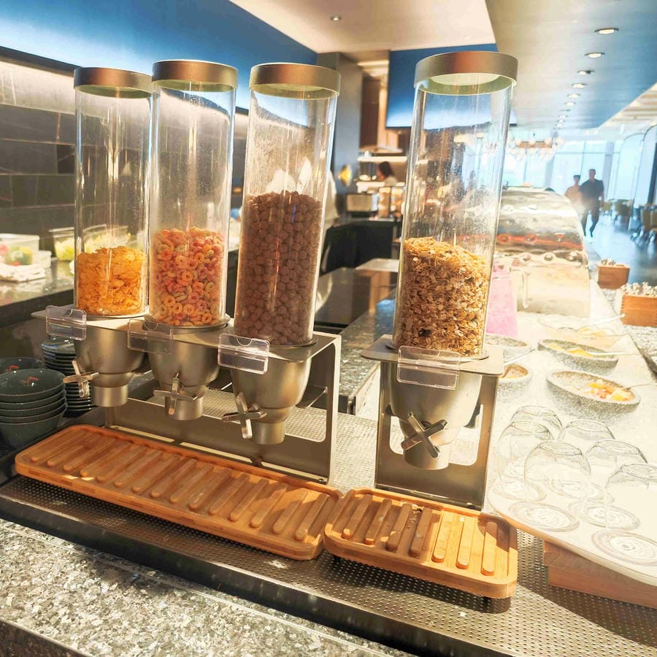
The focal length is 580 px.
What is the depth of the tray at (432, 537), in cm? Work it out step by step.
Edges: (328, 518), (518, 570)
True size ≈ 26.7 cm
Apparent size = √((518 − 328)² + (570 − 518)²) = 197 px
Distance from the camera = focal length × true size / apparent size = 580 × 26.7 / 197 = 78.6 cm
